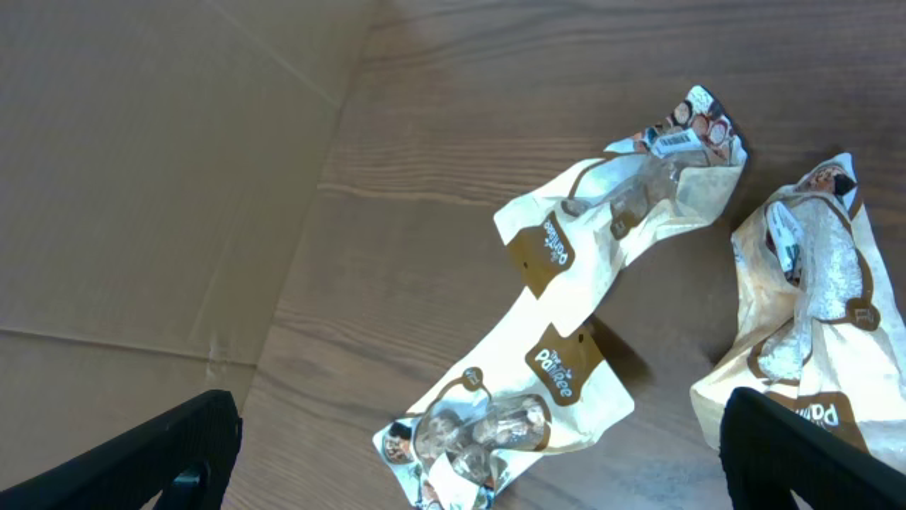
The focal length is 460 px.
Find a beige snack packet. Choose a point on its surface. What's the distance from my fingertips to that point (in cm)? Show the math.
Where the fingertips would meet: at (451, 418), depth ≈ 9.5 cm
Beige snack packet: at (646, 193), depth ≈ 38.9 cm
Ahead = object depth - fingertip depth = 38.9 - 9.5 = 29.4 cm
Right of the fingertips ≈ 16.2 cm
Down from the fingertips ≈ -8.7 cm
Distance = sqrt(ahead^2 + right^2 + down^2) = sqrt(29.4^2 + 16.2^2 + (-8.7)^2) = 34.7 cm
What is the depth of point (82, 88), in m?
0.434
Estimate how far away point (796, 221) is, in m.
0.309
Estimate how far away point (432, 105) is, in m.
0.593
